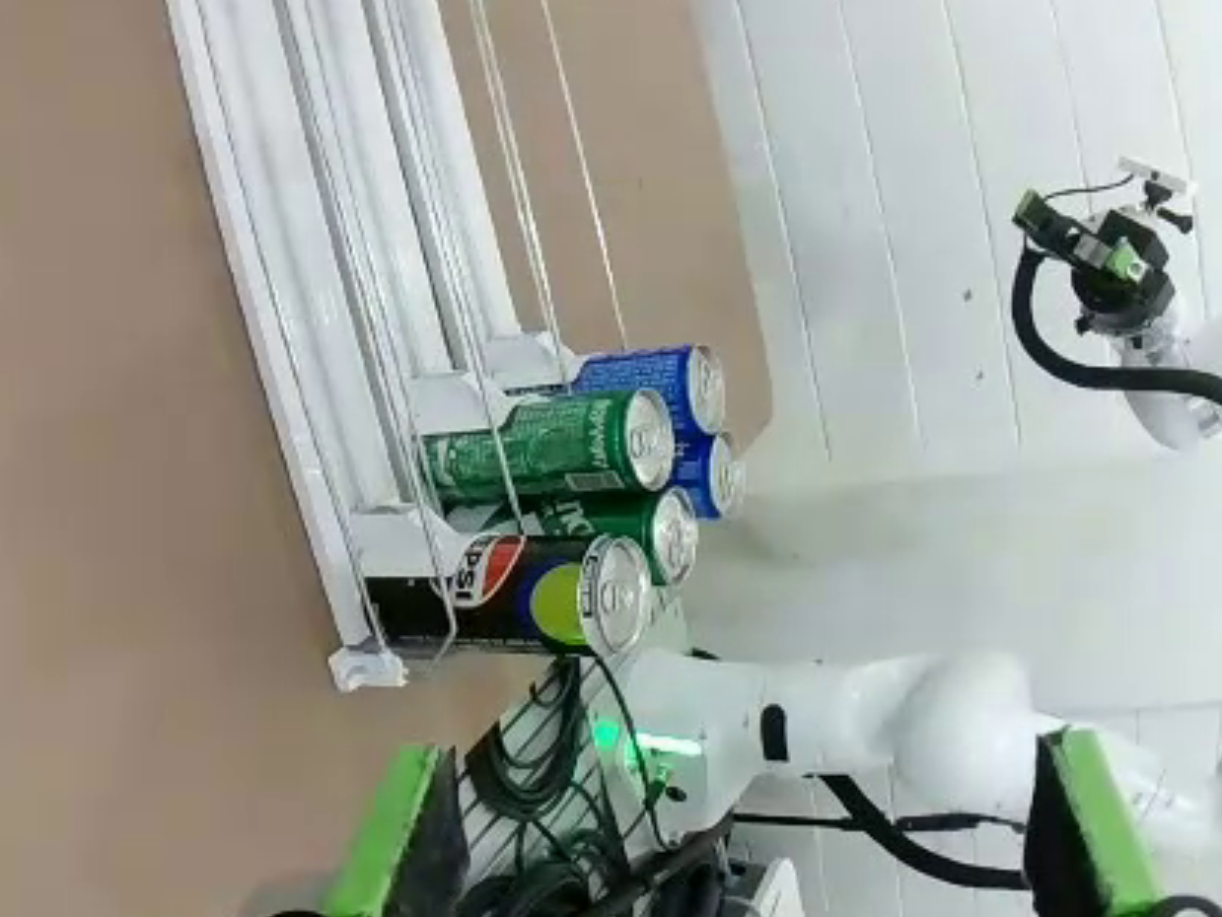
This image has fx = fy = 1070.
Query: How much does the green can at pixel (x=578, y=442) measure along its longest side? No need to be exact.
Result: 13 cm
Query: the green can at pixel (x=578, y=442), width
No need to be exact.
Result: 5 cm
